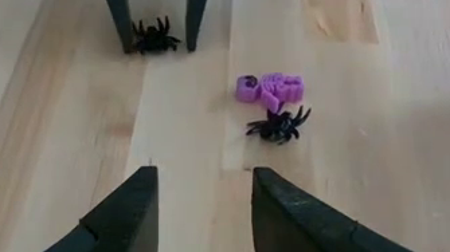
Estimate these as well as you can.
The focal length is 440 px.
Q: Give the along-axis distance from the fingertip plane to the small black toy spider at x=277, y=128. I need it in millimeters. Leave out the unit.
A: 107
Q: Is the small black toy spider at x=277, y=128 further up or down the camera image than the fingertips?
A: up
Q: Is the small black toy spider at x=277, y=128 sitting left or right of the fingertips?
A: right
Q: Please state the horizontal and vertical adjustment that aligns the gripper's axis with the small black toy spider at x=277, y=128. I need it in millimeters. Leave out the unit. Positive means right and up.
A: [41, -25]
